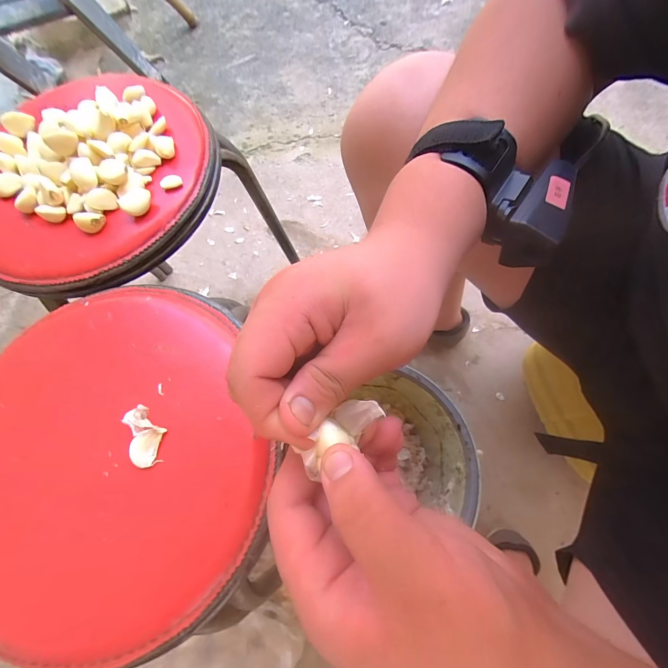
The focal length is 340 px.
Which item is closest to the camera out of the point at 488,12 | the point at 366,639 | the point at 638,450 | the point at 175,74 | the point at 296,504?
the point at 366,639

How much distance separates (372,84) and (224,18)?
1.308 metres

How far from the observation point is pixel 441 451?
1.632 ft

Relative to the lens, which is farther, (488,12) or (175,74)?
(175,74)

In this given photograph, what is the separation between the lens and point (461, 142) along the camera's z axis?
0.634 feet

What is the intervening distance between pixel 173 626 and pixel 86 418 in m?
0.165

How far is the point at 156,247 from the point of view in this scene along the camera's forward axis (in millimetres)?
345

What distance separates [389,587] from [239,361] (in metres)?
0.096

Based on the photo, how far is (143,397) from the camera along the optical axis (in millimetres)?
280

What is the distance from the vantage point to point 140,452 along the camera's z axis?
25.7 cm

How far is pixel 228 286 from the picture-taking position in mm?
808

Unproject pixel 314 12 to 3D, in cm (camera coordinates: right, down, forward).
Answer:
(-6.4, -106.5, 113.6)

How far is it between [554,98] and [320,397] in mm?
235

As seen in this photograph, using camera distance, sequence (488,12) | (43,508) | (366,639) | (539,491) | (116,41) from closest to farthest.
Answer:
(366,639)
(488,12)
(43,508)
(539,491)
(116,41)

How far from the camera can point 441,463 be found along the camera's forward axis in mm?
497

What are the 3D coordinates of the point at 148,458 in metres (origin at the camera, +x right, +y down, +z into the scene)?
(-0.141, 0.094, 0.260)

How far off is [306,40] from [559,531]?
1.478 metres

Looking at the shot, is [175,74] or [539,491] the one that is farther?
[175,74]

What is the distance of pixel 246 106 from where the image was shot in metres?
1.060

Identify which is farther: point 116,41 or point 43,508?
point 116,41

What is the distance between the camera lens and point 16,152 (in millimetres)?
367

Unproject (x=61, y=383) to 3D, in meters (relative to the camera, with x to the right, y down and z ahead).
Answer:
(-0.227, 0.041, 0.286)

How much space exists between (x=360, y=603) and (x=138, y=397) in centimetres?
23.4
